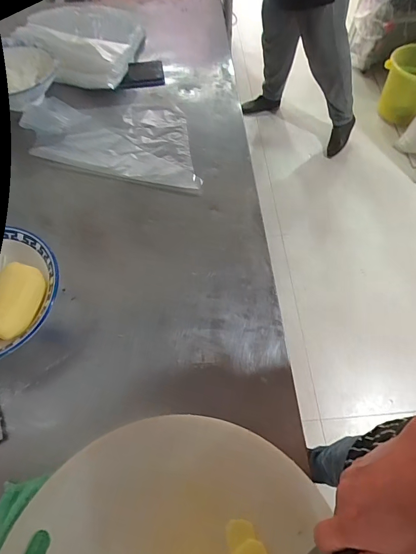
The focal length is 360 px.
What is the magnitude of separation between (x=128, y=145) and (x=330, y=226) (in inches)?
49.08

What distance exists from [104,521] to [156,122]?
66.5 cm

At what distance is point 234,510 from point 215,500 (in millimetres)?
23

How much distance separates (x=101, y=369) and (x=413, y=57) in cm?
264.2

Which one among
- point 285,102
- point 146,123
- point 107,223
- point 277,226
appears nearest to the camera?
point 107,223

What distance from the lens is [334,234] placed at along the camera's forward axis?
1.710 m

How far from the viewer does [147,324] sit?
519mm

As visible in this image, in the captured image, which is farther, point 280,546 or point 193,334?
point 193,334

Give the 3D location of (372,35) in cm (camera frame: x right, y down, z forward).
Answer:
(99.6, -146.6, 218.6)

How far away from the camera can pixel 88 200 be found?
611 mm

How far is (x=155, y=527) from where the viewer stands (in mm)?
381

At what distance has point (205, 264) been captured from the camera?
1.853 feet

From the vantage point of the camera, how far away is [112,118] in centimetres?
72.5

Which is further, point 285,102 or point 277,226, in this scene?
point 285,102

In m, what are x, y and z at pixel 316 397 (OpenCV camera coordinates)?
(0.387, 0.432, 1.290)

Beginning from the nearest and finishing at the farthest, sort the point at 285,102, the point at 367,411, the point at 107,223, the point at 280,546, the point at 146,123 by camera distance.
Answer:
the point at 280,546 → the point at 107,223 → the point at 146,123 → the point at 367,411 → the point at 285,102

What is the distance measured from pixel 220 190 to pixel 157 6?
23.78 inches

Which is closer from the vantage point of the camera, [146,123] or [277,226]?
[146,123]

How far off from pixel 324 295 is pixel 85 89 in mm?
1163

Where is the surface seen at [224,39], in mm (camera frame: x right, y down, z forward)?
(42, -612, 925)

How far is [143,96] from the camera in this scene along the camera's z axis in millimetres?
752

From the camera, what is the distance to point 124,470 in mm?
407

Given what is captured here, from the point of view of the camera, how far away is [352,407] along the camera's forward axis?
1273mm
